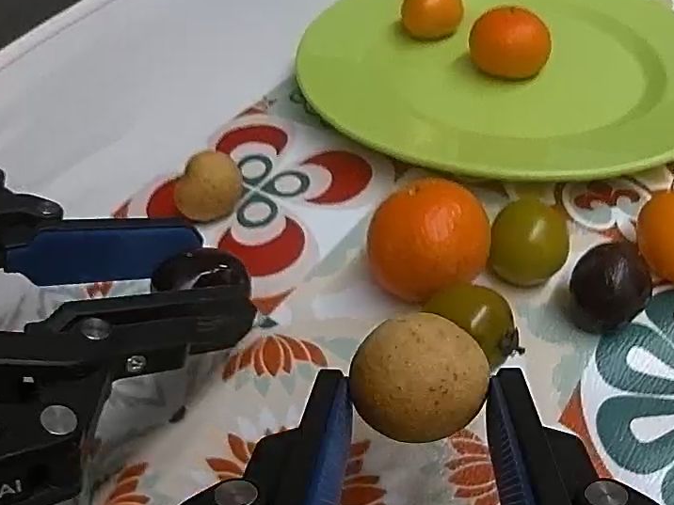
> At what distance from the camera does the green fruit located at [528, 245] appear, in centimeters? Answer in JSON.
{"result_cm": 18}
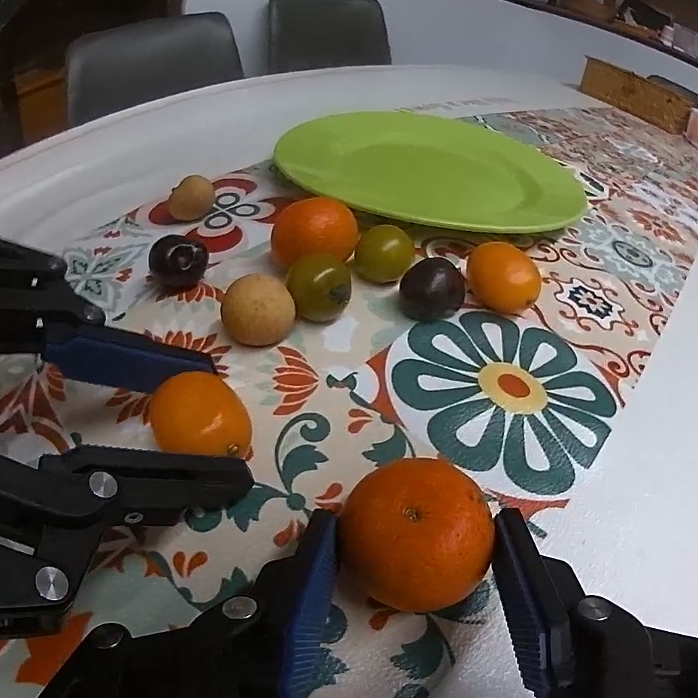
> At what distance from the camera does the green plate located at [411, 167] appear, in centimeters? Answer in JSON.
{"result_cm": 30}
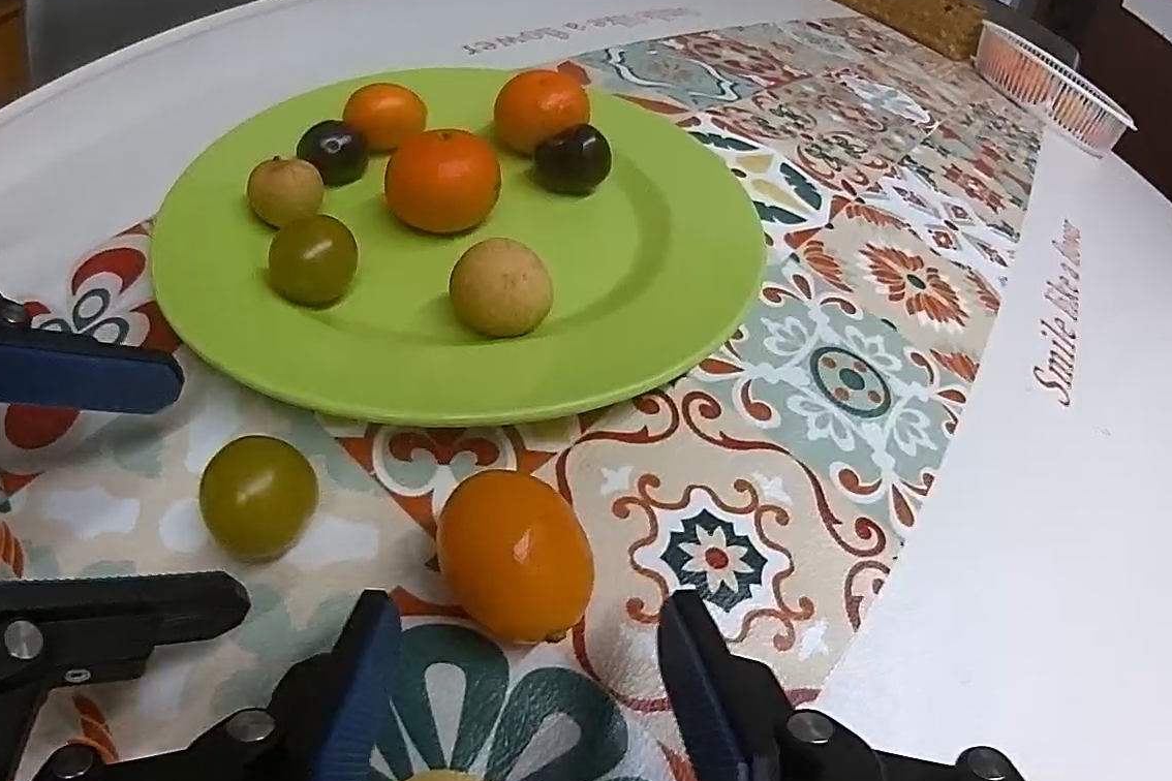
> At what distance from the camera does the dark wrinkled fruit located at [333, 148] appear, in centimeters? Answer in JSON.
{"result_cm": 21}
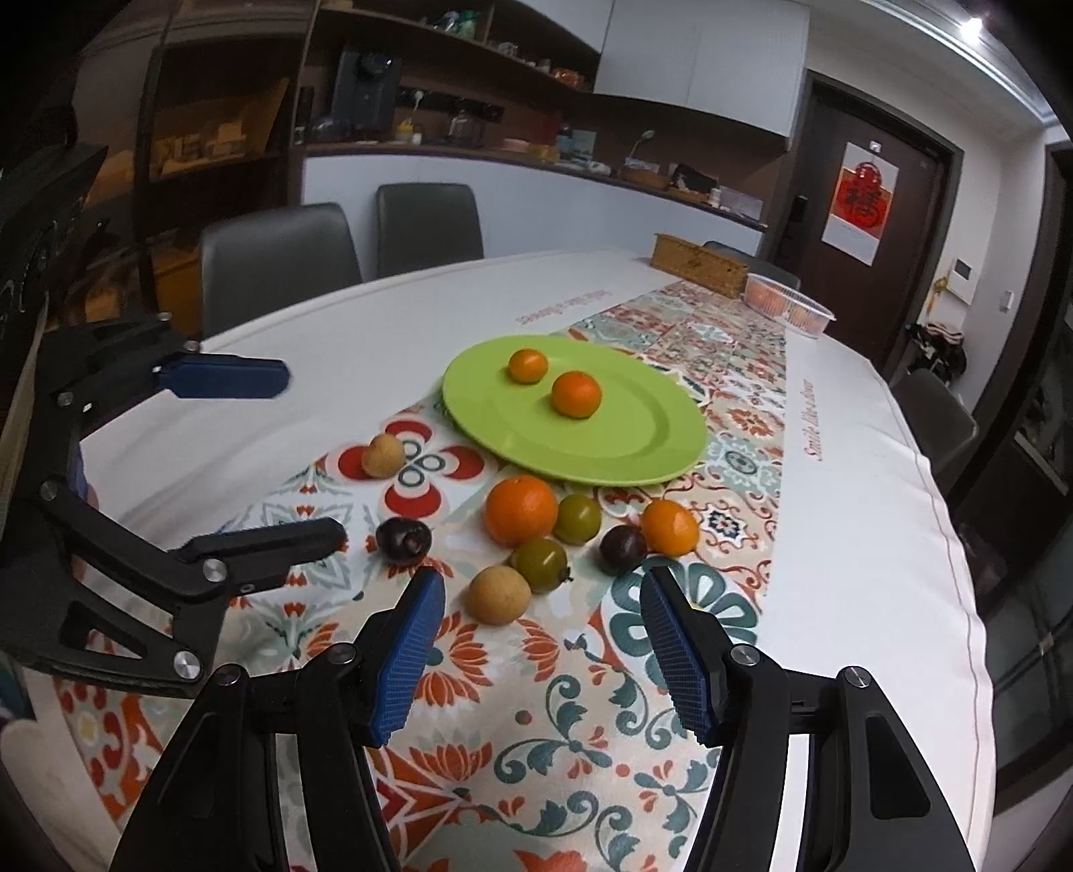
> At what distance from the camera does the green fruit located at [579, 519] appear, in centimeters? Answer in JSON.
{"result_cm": 22}
